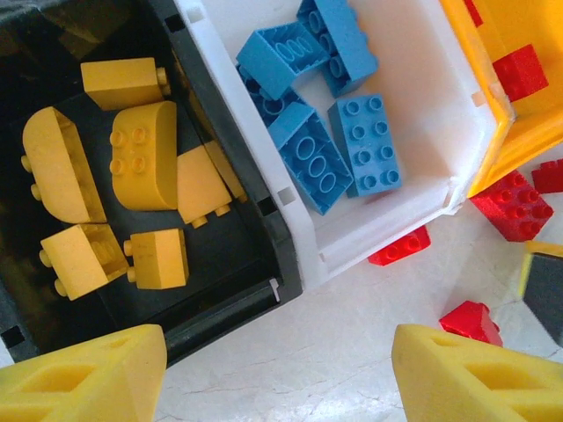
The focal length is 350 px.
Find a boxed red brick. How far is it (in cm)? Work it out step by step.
Position in the image: (519, 70)
Edge pixels: (511, 53), (531, 94)
Apparent size = sqrt((531 - 511)**2 + (94 - 53)**2) = 46 px
Real size ~ 3.1 cm
Depth = focal length * real size / apparent size = 350 * 3.1 / 46 = 23.6 cm
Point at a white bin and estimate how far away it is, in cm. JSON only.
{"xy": [422, 114], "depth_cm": 21.0}
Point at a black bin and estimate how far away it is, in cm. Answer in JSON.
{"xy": [224, 308], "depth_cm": 18.4}
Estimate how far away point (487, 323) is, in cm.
23.5
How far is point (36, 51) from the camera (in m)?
0.163
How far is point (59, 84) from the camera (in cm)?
19.4
